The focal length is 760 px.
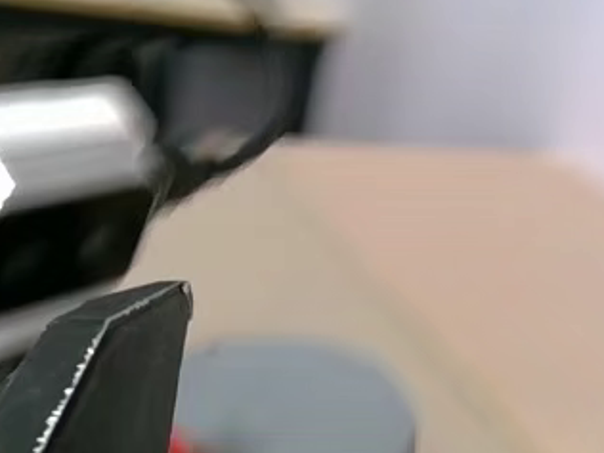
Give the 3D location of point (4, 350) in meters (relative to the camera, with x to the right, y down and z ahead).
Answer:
(-0.068, 0.029, 0.180)

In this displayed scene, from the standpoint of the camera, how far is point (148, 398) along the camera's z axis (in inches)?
3.24

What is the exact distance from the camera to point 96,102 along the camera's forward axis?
17.1 cm

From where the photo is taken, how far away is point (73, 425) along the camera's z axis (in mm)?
65

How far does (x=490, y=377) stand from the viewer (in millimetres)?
415

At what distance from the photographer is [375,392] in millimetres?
235

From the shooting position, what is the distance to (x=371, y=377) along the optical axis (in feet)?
0.796

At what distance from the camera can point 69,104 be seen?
16.8cm

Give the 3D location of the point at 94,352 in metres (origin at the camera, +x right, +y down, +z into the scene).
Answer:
(-0.019, 0.012, 0.073)

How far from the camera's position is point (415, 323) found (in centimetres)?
45.8

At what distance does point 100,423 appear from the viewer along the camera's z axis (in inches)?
2.74
